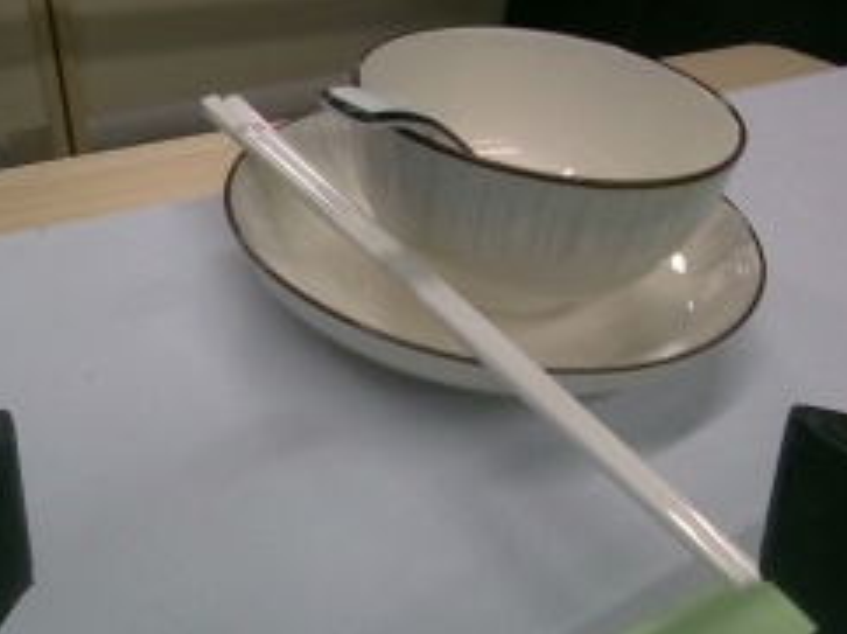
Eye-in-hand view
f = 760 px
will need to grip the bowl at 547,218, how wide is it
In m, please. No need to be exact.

Maybe 0.10 m.

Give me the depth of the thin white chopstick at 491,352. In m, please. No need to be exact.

Its depth is about 0.19 m.

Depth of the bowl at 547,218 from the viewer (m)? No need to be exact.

About 0.19 m from the camera.

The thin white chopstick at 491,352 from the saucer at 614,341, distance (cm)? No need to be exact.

roughly 7 cm

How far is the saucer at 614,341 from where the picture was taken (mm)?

The depth is 247 mm.

